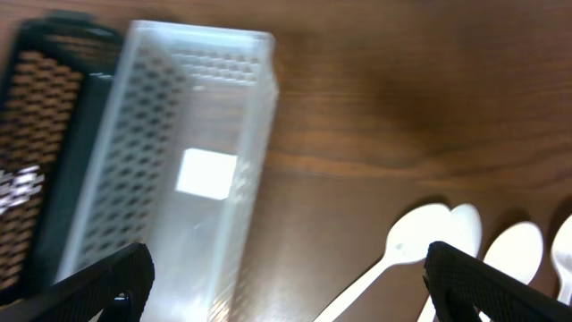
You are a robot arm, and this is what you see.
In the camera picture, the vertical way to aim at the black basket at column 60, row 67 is up.
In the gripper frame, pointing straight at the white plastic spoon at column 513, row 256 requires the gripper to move down.
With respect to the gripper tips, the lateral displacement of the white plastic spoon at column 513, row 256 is 196 mm to the right.
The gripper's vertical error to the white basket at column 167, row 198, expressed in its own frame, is 94 mm down.
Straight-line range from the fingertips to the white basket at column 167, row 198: 246 mm.
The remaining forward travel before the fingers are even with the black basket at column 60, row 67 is 242 mm.
